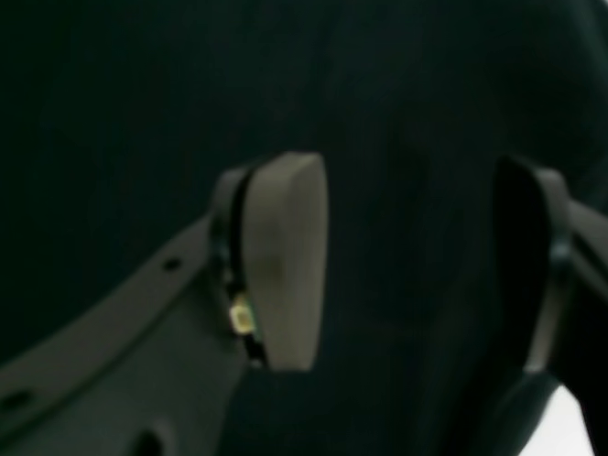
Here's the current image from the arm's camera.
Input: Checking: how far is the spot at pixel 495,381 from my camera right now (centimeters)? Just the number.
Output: 17.8
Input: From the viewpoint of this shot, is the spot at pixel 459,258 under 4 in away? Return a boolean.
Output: False
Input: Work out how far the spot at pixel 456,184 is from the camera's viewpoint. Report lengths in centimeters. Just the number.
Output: 19.5
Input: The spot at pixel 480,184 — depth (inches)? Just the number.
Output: 7.6
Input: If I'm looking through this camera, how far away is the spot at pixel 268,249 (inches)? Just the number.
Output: 3.5
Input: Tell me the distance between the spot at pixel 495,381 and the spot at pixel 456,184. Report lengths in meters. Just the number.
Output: 0.077
